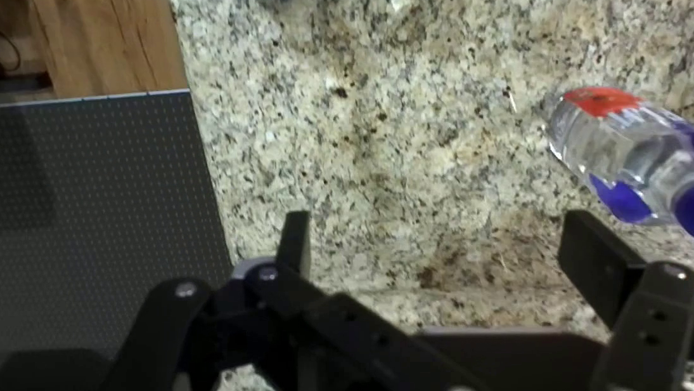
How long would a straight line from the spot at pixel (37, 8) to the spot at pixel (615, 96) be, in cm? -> roughly 138.5 cm
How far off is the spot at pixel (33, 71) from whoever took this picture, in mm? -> roughly 1281 mm
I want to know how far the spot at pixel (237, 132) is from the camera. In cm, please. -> roughly 41.9 cm
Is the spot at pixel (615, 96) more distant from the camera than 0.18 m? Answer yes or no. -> yes
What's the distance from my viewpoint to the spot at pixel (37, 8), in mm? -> roughly 1204 mm
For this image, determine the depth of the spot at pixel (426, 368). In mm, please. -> roughly 75 mm
